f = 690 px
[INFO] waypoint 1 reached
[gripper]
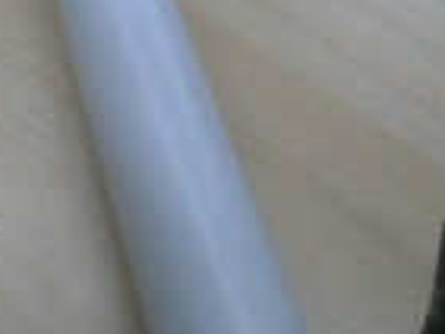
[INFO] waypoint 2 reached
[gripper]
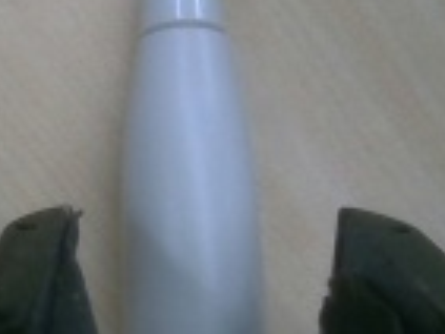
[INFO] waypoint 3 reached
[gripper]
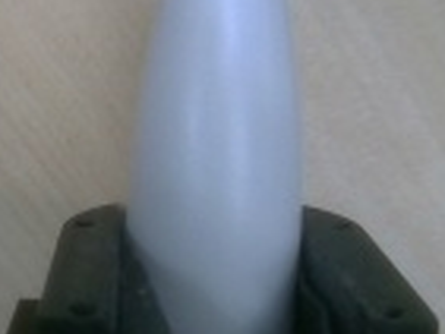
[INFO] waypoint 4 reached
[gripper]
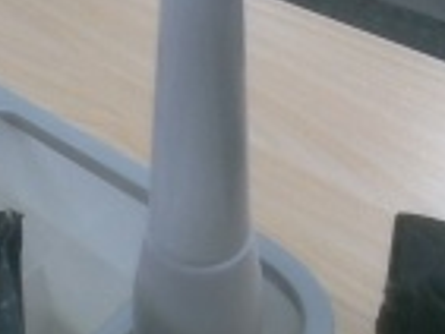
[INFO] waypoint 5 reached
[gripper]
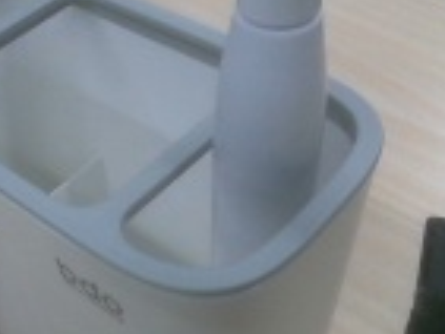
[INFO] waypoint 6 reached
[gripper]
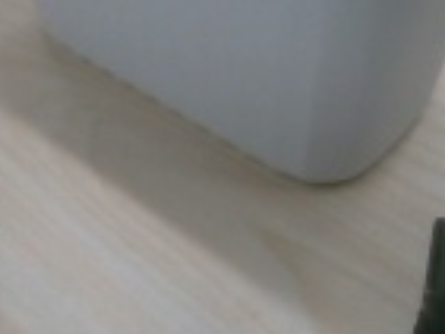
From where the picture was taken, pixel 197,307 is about 193 millimeters away.
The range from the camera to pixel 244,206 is 216 millimeters.
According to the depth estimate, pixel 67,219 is 212 millimeters from the camera.
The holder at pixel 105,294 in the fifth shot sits 147 millimeters from the camera.
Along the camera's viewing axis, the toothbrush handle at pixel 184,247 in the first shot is 121 millimeters out.
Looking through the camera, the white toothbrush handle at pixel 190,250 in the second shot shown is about 117 millimeters away.
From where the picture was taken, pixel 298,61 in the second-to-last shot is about 133 millimeters away.
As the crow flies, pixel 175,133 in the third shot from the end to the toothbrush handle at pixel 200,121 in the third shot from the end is 4 millimeters.
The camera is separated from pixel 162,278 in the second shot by 117 millimeters.
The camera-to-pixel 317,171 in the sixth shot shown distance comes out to 210 millimeters.
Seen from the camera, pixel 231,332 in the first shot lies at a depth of 114 millimeters.
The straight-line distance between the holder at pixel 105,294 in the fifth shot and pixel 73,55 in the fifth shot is 111 millimeters.
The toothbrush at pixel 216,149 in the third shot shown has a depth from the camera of 83 millimeters.
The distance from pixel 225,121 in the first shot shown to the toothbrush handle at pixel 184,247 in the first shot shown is 46 millimeters.
